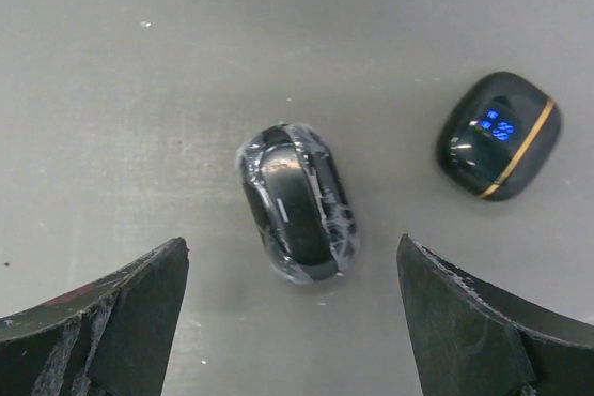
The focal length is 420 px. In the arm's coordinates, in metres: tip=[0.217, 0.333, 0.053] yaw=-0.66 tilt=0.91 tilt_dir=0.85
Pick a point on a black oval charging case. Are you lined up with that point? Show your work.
Black oval charging case: at (501, 132)
Spot straight below the gripper: (289, 249)
Gap right in the image ≈ 0.087 m
Gap up in the image ≈ 0.049 m
Image right, in the arm's axes = (cos(yaw), sin(yaw)) = (cos(-0.66), sin(-0.66)) = (0.790, -0.613)
Image up, in the arm's axes = (-sin(yaw), cos(yaw)) = (0.613, 0.790)
Move = gap right · image right + gap up · image up = 0.087 · (0.790, -0.613) + 0.049 · (0.613, 0.790) = (0.099, -0.015) m
Goal = tip + move = (0.217, 0.333) + (0.099, -0.015) = (0.316, 0.318) m
Distance to move = √(0.099² + (-0.015)²) = 0.100 m
Lined up (within 0.02 m)? 0.100 ≥ 0.02, so no
